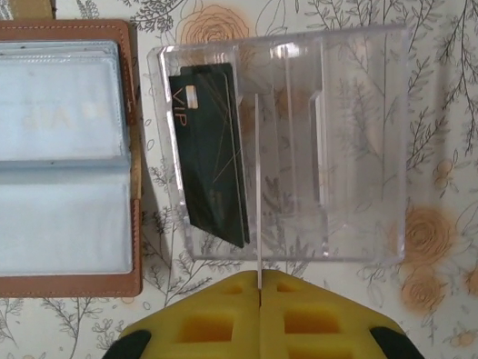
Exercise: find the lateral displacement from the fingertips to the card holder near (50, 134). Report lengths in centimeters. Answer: 11.3 cm to the left
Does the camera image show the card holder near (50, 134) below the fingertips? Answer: no
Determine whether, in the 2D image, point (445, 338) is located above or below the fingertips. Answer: below
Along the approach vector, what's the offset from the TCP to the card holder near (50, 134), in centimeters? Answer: 11.2 cm
